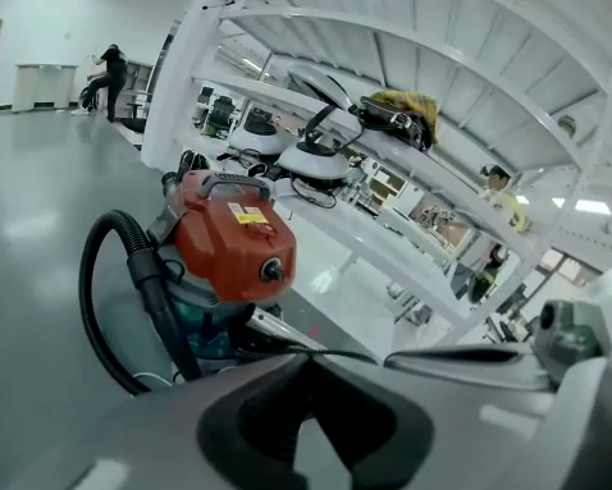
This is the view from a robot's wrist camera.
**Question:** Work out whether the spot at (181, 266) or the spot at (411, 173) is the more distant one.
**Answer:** spot at (411, 173)

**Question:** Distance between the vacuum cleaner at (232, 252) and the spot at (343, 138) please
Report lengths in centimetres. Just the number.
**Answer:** 120.9

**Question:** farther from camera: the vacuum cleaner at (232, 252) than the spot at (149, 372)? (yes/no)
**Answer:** no

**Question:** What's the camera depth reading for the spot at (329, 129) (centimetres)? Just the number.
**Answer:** 121.4

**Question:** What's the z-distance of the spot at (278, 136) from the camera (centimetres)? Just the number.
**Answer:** 97.3

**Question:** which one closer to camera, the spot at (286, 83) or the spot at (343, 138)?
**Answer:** spot at (286, 83)

